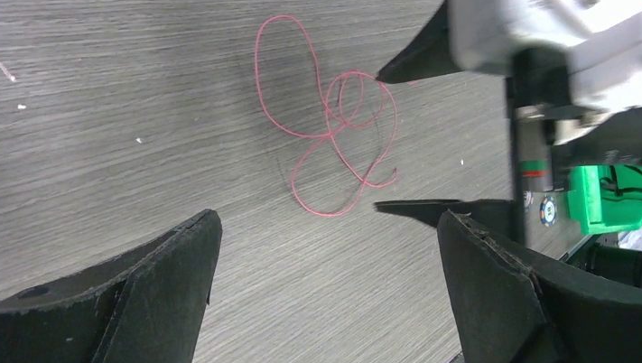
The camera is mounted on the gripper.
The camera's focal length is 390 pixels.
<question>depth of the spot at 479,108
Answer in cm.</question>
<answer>Approximately 42.0 cm</answer>
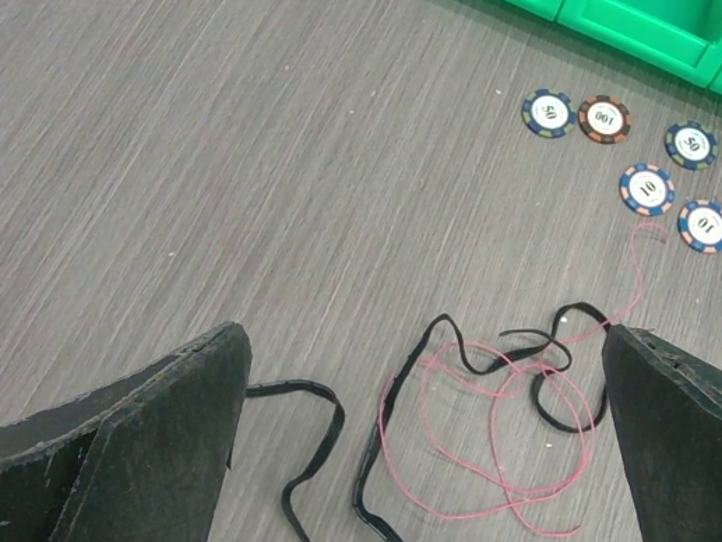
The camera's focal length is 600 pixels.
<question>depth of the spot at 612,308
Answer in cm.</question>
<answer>Approximately 38.5 cm</answer>
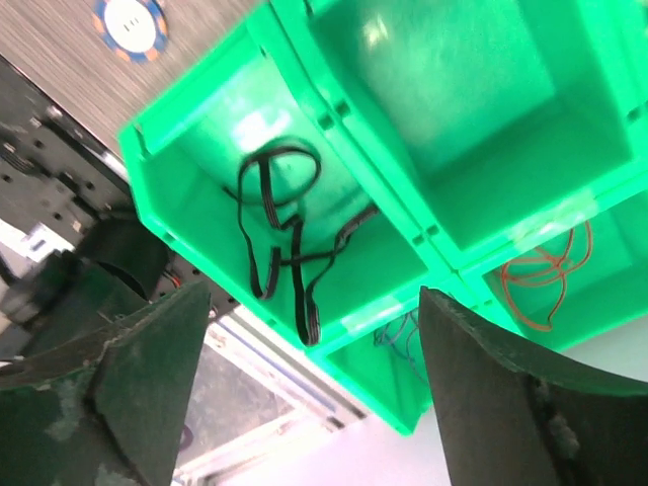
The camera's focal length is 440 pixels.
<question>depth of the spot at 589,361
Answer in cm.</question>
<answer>Approximately 37.0 cm</answer>
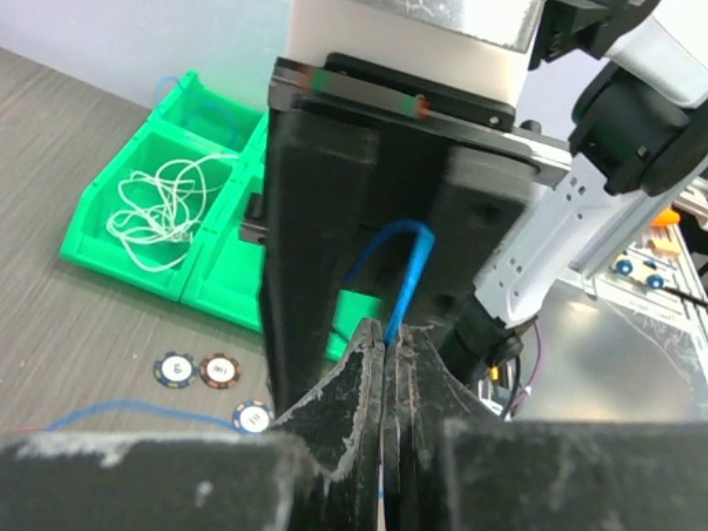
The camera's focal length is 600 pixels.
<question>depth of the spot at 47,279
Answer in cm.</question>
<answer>Approximately 60.8 cm</answer>
